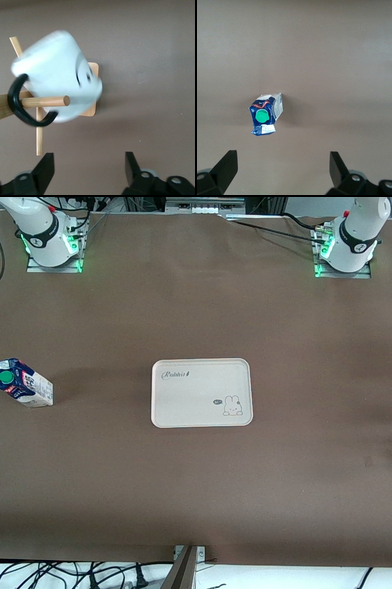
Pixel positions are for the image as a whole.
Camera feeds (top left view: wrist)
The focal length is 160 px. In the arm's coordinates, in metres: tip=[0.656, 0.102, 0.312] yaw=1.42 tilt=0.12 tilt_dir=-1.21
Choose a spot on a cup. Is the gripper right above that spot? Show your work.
Cup: at (56, 77)
Spot straight below the gripper: (107, 104)
Offset right in the picture ≈ -0.042 m
Offset up in the picture ≈ 0.085 m
Picture right, in the arm's axes = (cos(yaw), sin(yaw)) = (cos(1.42), sin(1.42)) = (0.150, 0.989)
Picture up, in the arm's axes = (-sin(yaw), cos(yaw)) = (-0.989, 0.150)
Move = offset right * picture right + offset up * picture up = -0.042 * (0.150, 0.989) + 0.085 * (-0.989, 0.150) = (-0.090, -0.029) m
New position = tip + move = (0.656, 0.102) + (-0.090, -0.029) = (0.566, 0.073) m
Distance to move = sqrt((-0.090)^2 + (-0.029)^2) = 0.095 m
Lined up (within 0.02 m)? 0.095 >= 0.02, so no
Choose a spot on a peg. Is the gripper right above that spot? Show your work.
Peg: at (48, 101)
Spot straight below the gripper: (107, 104)
Offset right in the picture ≈ -0.037 m
Offset up in the picture ≈ 0.062 m
Picture right, in the arm's axes = (cos(yaw), sin(yaw)) = (cos(1.42), sin(1.42)) = (0.150, 0.989)
Picture up, in the arm's axes = (-sin(yaw), cos(yaw)) = (-0.989, 0.150)
Move = offset right * picture right + offset up * picture up = -0.037 * (0.150, 0.989) + 0.062 * (-0.989, 0.150) = (-0.067, -0.027) m
New position = tip + move = (0.656, 0.102) + (-0.067, -0.027) = (0.589, 0.075) m
Distance to move = sqrt((-0.067)^2 + (-0.027)^2) = 0.072 m
Lined up (within 0.02 m)? 0.072 >= 0.02, so no
